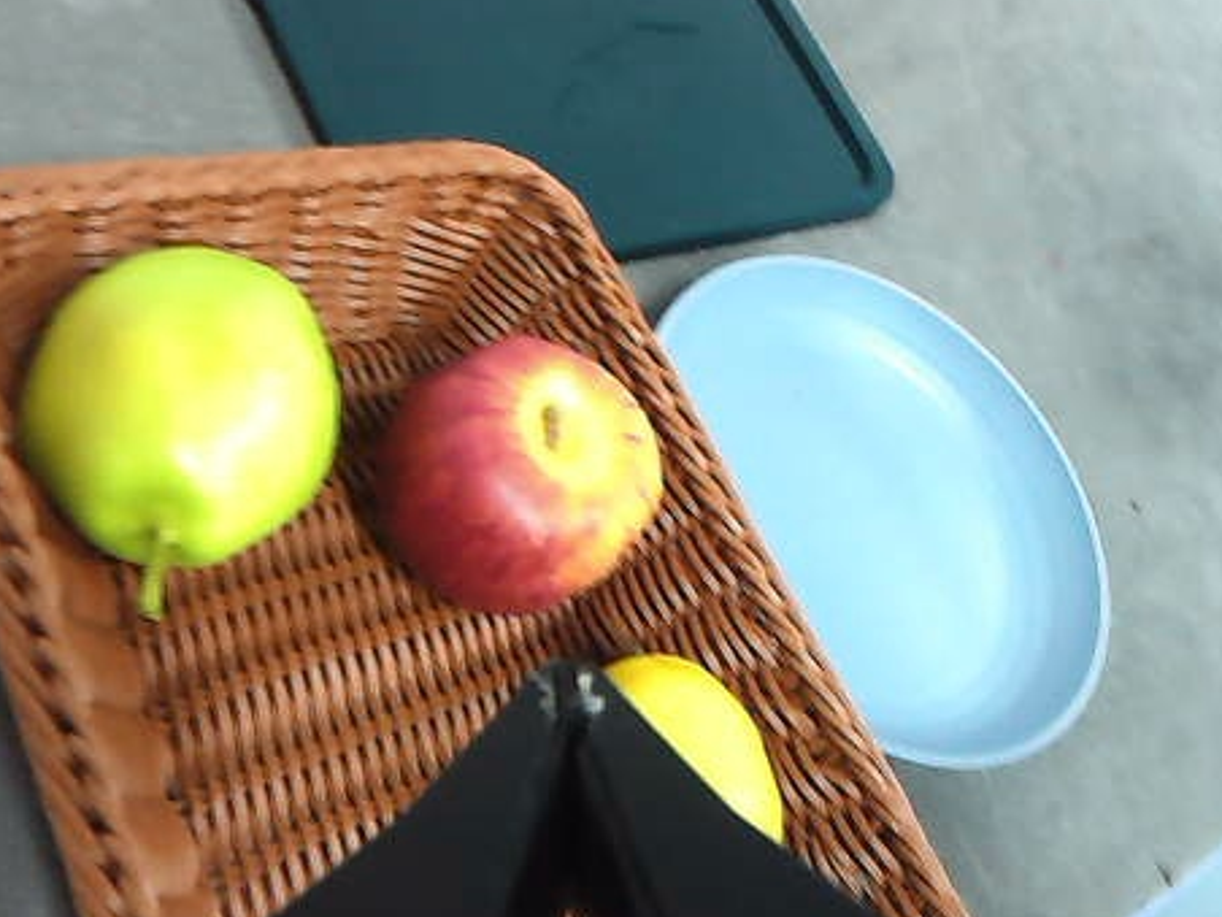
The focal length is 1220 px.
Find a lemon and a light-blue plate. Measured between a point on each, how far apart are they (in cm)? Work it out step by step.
Lemon: pixel (677, 696), depth: about 29.9 cm
Light-blue plate: pixel (912, 493), depth: about 48.0 cm
Gap in the image plane: about 11.7 cm
Depth gap = 48.0 - 29.9 = 18.1 cm
Distance = sqrt(gap in the image plane^2 + depth gap^2) = sqrt(11.7^2 + 18.1^2) = 21.6 cm
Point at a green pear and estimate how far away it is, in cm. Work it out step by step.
Position in the image: (179, 401)
Opposite edges: (53, 500), (308, 308)
Span in pixels = sqrt((308 - 53)^2 + (500 - 308)^2) = 319 px
True span: about 7.5 cm
Depth = focal length * true span / span in pixels = 1220 * 7.5 / 319 = 28.7 cm
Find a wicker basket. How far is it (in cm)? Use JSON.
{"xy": [220, 750], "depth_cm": 30.7}
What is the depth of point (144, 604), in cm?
27.1
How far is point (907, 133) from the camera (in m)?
0.60
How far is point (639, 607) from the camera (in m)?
0.36
